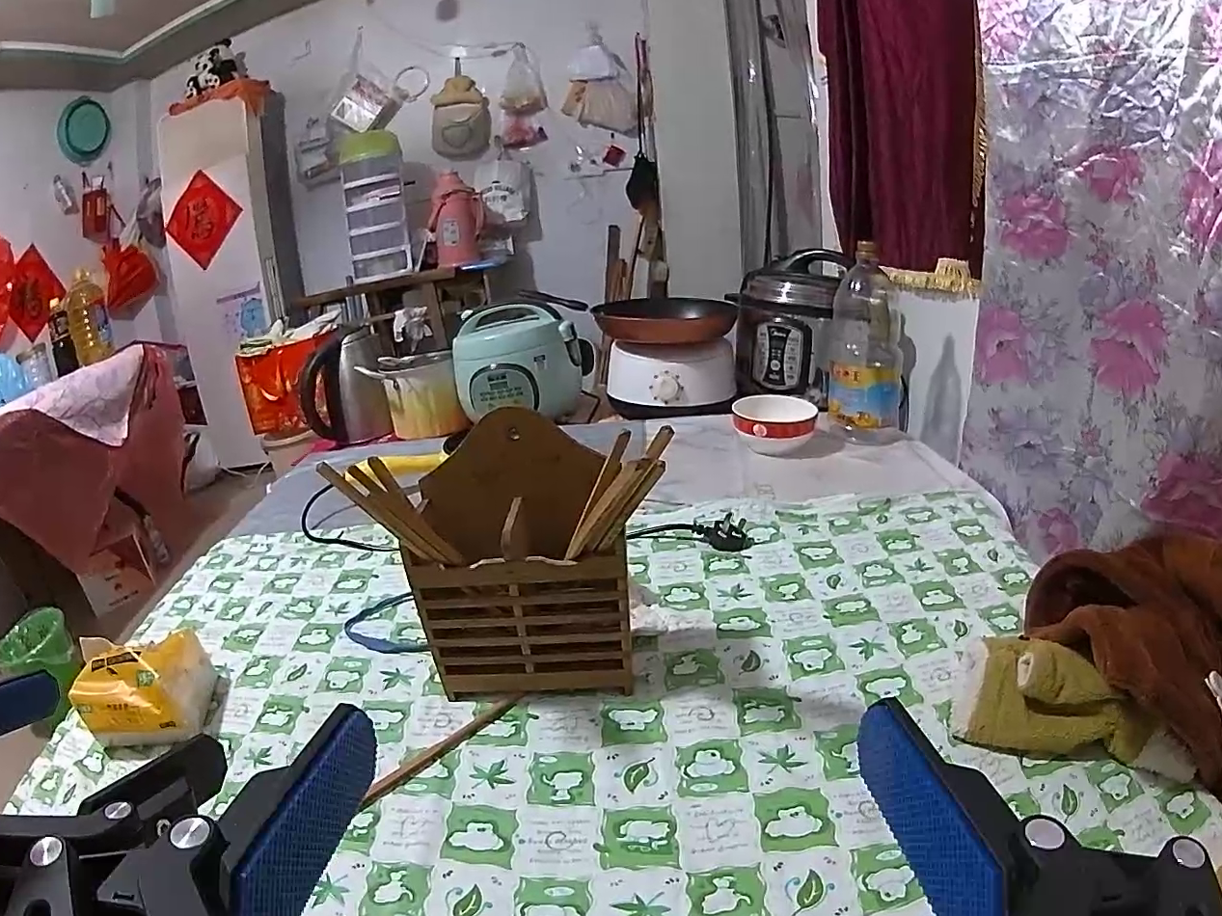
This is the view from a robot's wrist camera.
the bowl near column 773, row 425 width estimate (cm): 11
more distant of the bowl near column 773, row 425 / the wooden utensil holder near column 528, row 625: bowl
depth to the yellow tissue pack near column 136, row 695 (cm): 35
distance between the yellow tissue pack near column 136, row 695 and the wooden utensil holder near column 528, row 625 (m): 0.33
